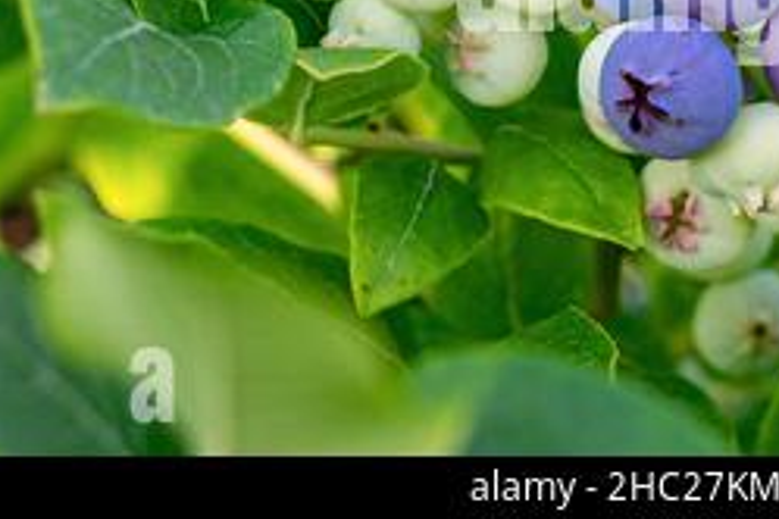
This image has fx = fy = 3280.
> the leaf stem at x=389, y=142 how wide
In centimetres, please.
0.2 centimetres
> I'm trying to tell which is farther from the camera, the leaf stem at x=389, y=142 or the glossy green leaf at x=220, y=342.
The leaf stem
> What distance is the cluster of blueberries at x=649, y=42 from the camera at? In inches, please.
12.2 inches
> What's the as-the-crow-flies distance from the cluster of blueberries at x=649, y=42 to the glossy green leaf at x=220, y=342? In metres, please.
0.063 metres
